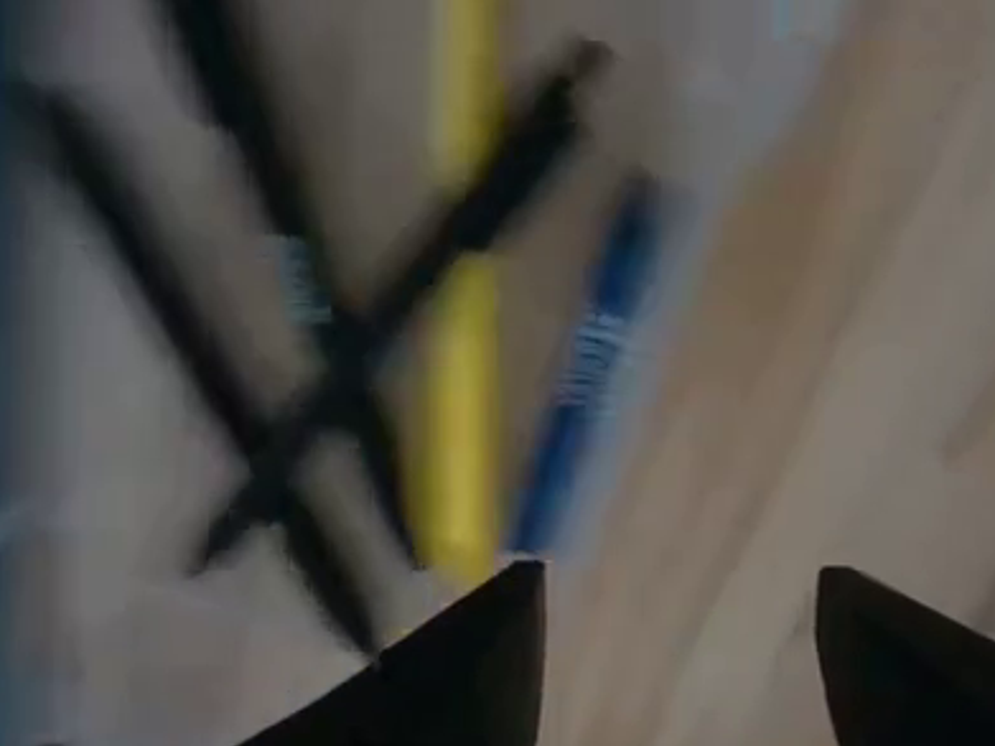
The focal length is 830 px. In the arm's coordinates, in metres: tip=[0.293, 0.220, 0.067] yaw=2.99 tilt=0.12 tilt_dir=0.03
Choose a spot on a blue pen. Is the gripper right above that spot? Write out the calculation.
Blue pen: pixel (619, 278)
Spot straight below the gripper: (710, 424)
Gap right in the image ≈ -0.019 m
Gap up in the image ≈ 0.032 m
Image right, in the arm's axes = (cos(yaw), sin(yaw)) = (cos(2.99), sin(2.99)) = (-0.989, 0.151)
Image up, in the arm's axes = (-sin(yaw), cos(yaw)) = (-0.151, -0.989)
Move = gap right * image right + gap up * image up = -0.019 * (-0.989, 0.151) + 0.032 * (-0.151, -0.989) = (0.014, -0.035) m
Goal = tip + move = (0.293, 0.220) + (0.014, -0.035) = (0.307, 0.185) m
Length of the move = sqrt(0.014^2 + (-0.035)^2) = 0.038 m
Lined up (within 0.02 m)? 0.038 >= 0.02, so no
